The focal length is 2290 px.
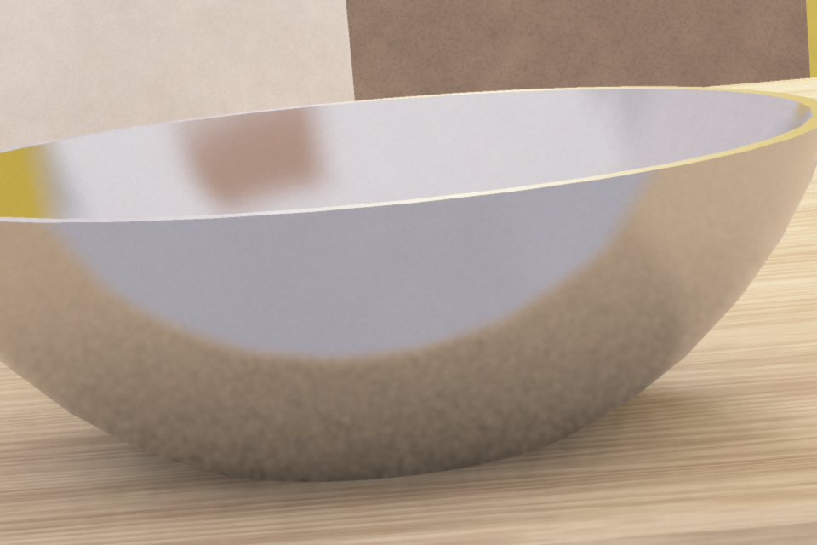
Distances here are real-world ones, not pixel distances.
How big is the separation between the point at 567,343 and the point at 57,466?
0.301ft

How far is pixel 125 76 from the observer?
0.556 m

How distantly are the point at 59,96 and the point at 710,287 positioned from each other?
0.870 feet

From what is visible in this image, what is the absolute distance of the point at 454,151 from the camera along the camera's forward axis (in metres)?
0.417

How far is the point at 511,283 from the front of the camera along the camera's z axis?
0.292 metres

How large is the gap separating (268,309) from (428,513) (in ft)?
0.127

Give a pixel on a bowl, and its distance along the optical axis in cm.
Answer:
(392, 284), 28.8 cm

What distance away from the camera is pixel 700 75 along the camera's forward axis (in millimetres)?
3240

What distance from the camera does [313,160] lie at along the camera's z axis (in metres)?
0.419

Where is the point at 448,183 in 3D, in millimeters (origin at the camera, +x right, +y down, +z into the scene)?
(7, -16, 415)

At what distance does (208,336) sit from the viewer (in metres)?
0.296

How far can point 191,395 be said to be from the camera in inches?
12.04

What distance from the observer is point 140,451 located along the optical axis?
35.7 centimetres

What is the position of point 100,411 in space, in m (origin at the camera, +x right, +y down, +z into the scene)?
(-0.043, 0.020, 0.322)

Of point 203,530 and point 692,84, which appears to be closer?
point 203,530

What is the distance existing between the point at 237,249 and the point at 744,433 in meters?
0.090

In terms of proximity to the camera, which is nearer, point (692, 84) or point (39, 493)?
point (39, 493)

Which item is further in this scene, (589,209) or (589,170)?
(589,170)
